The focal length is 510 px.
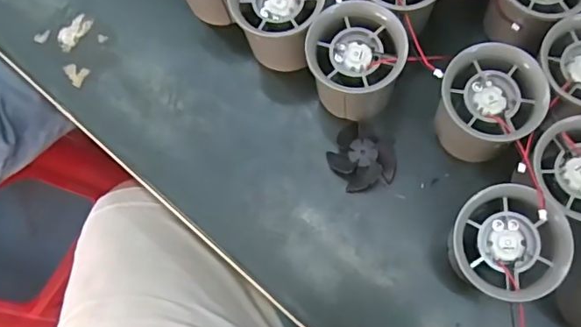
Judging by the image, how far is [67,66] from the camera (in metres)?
0.356

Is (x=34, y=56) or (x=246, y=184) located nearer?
(x=246, y=184)

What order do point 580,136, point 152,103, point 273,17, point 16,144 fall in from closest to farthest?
1. point 580,136
2. point 273,17
3. point 152,103
4. point 16,144

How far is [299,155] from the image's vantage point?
1.054 ft

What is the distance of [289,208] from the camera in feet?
1.036

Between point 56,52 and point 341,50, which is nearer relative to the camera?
point 341,50

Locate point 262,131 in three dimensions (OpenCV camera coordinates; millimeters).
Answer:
(-17, -21, 328)

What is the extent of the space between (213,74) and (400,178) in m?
0.141

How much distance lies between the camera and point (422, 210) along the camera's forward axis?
0.981ft

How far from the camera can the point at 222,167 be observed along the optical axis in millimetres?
325

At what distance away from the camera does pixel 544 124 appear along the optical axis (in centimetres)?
25.8

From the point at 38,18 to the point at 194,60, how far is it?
0.113 m

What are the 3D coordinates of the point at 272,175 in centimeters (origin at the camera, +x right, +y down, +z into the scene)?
(-1.1, 0.8, 32.1)

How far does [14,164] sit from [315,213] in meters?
0.488

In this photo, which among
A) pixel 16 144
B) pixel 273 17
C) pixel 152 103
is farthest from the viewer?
pixel 16 144

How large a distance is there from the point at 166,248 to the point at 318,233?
8.27 inches

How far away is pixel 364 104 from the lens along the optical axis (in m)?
0.321

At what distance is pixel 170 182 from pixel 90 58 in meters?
0.108

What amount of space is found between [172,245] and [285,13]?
259 mm

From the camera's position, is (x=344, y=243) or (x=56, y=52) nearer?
(x=344, y=243)

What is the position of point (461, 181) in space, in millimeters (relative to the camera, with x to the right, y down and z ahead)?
(104, 11, 300)

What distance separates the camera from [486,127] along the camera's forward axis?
0.268 m

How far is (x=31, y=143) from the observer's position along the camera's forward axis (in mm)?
660
